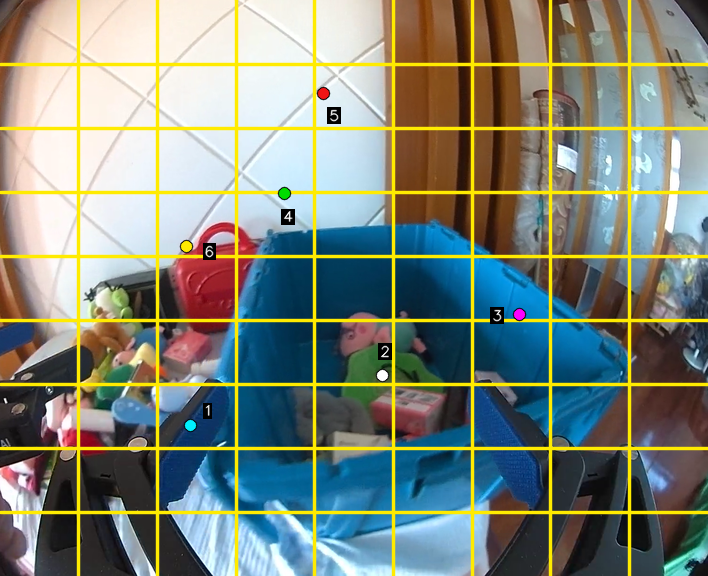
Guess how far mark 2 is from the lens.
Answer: about 566 millimetres
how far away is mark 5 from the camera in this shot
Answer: about 717 millimetres
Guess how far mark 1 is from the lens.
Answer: about 73 millimetres
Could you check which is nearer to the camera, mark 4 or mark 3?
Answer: mark 3
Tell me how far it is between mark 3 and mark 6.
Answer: about 876 millimetres
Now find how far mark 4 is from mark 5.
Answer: about 329 millimetres
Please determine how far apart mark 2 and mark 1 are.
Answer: about 523 millimetres
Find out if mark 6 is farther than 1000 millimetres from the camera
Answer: nope
